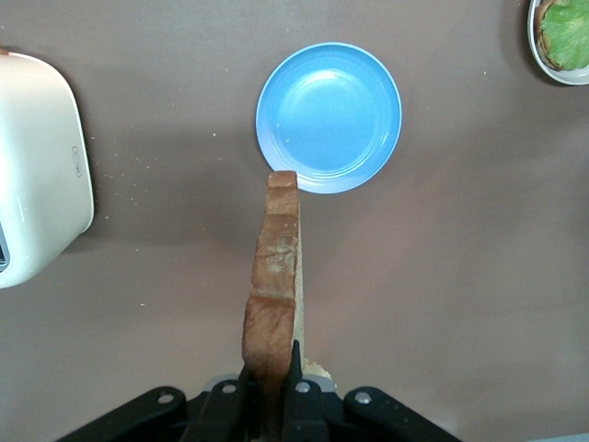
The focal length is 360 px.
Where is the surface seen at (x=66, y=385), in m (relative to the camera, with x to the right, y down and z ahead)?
(-0.409, 0.284, 0.625)

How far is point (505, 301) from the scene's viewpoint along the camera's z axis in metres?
0.69

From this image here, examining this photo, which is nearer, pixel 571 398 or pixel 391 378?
pixel 391 378

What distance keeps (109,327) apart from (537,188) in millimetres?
750

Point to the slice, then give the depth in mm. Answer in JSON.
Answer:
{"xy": [273, 284], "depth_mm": 130}

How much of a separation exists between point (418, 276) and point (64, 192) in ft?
1.80

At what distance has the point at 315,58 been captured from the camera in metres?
0.45

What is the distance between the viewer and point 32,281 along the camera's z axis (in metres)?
0.54

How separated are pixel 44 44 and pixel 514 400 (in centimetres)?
108.8

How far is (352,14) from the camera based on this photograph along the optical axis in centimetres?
44.9

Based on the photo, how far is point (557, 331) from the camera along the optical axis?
0.74 m

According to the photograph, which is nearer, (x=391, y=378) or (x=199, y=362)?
(x=199, y=362)

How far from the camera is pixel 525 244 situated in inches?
25.05

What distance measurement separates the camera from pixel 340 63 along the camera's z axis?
0.46m

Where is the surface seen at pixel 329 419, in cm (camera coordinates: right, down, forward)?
(1.0, 5.8, 10.6)

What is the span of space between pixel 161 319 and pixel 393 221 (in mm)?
418

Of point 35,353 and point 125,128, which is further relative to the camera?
point 35,353

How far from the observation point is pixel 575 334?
753 millimetres
